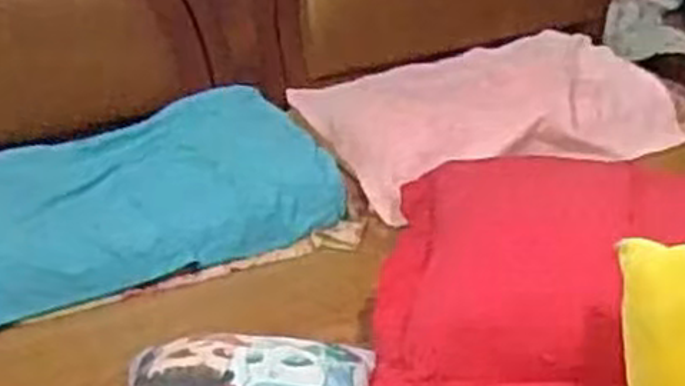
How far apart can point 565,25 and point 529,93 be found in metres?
0.354

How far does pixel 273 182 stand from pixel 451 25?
0.600 metres

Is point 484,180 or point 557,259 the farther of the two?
point 484,180

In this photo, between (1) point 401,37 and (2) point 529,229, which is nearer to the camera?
(2) point 529,229

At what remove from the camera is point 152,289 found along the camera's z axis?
1493 millimetres

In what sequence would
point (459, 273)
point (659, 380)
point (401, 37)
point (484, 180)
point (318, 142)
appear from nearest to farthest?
point (659, 380) < point (459, 273) < point (484, 180) < point (318, 142) < point (401, 37)

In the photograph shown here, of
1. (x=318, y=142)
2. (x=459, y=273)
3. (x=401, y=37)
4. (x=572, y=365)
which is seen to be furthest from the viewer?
(x=401, y=37)

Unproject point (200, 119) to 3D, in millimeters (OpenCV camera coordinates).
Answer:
(-240, -125, 1786)

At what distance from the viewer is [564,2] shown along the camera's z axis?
2134 millimetres

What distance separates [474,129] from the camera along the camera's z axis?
1.785m

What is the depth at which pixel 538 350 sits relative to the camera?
1.140 m

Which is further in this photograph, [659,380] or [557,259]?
[557,259]

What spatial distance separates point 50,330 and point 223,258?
0.269 meters

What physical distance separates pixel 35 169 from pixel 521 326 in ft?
2.830

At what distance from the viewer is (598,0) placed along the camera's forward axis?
88.00 inches

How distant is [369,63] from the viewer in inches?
80.09

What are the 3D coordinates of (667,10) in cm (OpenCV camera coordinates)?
(72.6, -40.7, 234.5)

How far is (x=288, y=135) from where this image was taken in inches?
68.60

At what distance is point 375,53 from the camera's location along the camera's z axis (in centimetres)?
202.6

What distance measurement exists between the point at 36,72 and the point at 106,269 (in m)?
0.475

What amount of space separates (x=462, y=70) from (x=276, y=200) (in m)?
0.576

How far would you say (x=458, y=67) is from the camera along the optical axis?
203.7cm

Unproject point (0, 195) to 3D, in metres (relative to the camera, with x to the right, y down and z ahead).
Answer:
(-0.513, 0.004, 1.580)
